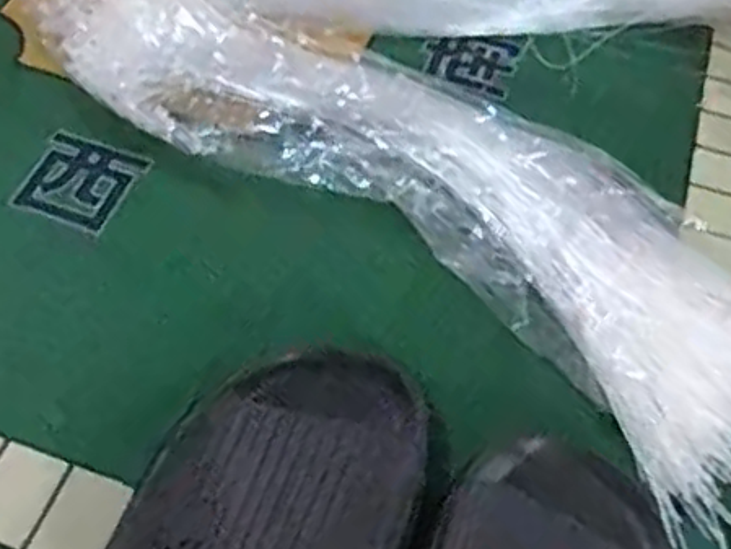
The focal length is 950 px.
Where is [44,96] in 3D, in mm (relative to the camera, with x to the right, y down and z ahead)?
(-182, -101, 532)

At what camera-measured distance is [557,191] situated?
1.540ft

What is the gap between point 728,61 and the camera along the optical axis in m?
0.591

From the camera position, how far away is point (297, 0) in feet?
1.901

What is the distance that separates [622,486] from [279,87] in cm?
27.0

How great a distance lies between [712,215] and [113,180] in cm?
32.9

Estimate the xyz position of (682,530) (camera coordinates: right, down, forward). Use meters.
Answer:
(0.131, 0.105, 0.400)

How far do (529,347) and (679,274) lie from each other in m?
0.078

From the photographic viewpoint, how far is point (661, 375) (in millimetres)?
421

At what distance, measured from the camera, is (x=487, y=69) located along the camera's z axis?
0.576 metres

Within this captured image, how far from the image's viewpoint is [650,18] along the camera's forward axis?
603 millimetres

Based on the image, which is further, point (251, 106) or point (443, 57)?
point (443, 57)

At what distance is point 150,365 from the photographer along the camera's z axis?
484 millimetres

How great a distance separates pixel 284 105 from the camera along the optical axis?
51.4 cm

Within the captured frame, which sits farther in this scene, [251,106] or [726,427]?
[251,106]

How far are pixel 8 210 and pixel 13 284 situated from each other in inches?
1.61

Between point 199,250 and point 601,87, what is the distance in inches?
10.41

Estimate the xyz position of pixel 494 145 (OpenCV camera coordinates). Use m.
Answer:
(0.067, -0.067, 0.486)

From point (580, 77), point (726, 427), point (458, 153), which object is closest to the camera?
point (726, 427)

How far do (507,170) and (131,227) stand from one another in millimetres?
200

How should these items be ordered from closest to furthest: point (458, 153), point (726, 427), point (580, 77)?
point (726, 427), point (458, 153), point (580, 77)

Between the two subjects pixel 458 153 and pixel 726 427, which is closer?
pixel 726 427

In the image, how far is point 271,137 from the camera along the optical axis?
51.3 centimetres
